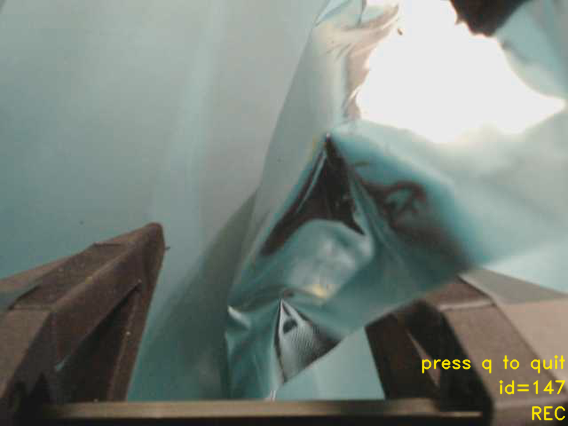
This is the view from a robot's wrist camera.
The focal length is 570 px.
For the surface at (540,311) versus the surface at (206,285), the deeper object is the surface at (206,285).
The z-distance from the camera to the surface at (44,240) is 16.5 cm.
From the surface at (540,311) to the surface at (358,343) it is 8.4 cm.
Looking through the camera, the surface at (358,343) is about 16.2 cm away.
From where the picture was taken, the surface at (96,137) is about 18.7 cm away.
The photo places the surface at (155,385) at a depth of 14.8 cm.
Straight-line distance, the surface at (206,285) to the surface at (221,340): 1.7 cm.
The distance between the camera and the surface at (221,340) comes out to 15.7 cm.
